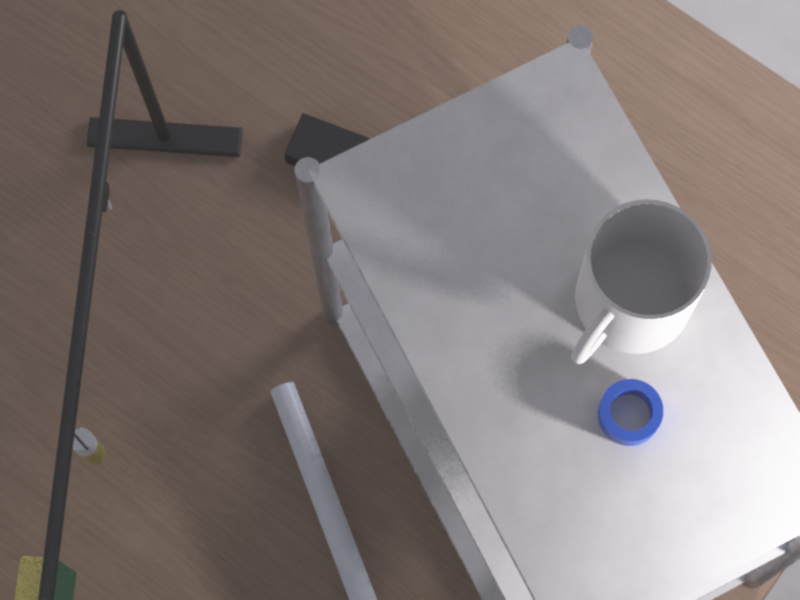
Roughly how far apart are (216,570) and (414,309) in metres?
0.51

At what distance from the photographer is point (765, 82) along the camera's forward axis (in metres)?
2.00

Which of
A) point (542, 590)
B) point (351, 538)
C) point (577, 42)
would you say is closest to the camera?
point (542, 590)

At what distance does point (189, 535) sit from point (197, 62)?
1.646ft

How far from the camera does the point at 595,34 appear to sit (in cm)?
201.9

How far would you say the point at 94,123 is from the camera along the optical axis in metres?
1.99

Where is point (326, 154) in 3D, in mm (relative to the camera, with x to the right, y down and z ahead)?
(-75, -149, 1957)

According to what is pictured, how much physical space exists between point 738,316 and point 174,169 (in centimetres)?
73.0

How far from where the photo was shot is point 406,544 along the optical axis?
1.88 meters

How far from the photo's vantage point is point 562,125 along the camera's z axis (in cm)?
151.3

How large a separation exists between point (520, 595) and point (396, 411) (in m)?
0.32

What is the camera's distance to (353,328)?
6.302 ft

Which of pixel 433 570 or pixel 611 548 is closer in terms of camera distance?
pixel 611 548

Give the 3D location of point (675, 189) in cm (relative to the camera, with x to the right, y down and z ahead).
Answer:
(28.5, -11.4, 197.3)

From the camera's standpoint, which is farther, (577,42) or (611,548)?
(577,42)

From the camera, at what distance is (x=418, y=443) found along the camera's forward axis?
1889mm

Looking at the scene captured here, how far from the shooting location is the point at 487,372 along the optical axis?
146.1cm
